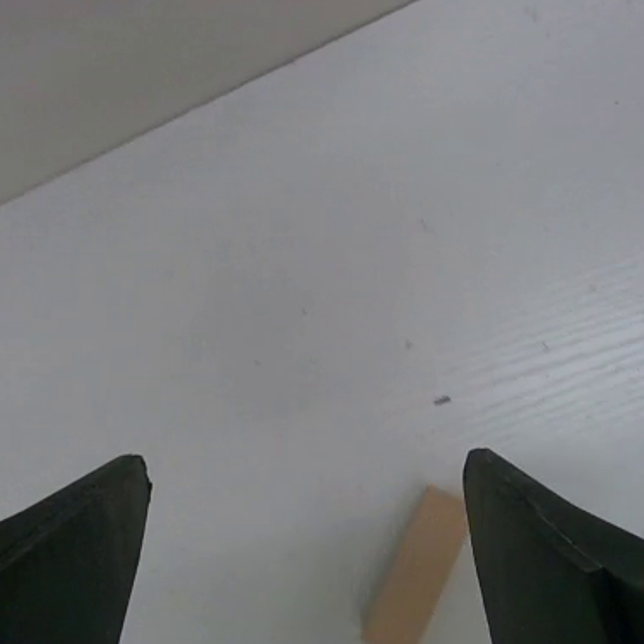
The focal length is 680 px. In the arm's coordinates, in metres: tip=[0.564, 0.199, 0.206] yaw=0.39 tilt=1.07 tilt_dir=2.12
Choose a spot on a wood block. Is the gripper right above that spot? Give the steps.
Wood block: pixel (403, 608)
Where the gripper would land: (424, 479)
Offset right in the picture ≈ -0.009 m
Offset up in the picture ≈ -0.056 m
Picture right, in the arm's axes = (cos(yaw), sin(yaw)) = (cos(0.39), sin(0.39)) = (0.925, 0.380)
Picture up, in the arm's axes = (-sin(yaw), cos(yaw)) = (-0.380, 0.925)
Move = offset right × picture right + offset up × picture up = -0.009 × (0.925, 0.380) + (-0.056) × (-0.380, 0.925) = (0.013, -0.055) m
Goal = tip + move = (0.564, 0.199) + (0.013, -0.055) = (0.577, 0.144) m
Distance to move = √(0.013² + (-0.055)²) = 0.057 m
Lined up (within 0.02 m)? 0.057 ≥ 0.02, so no
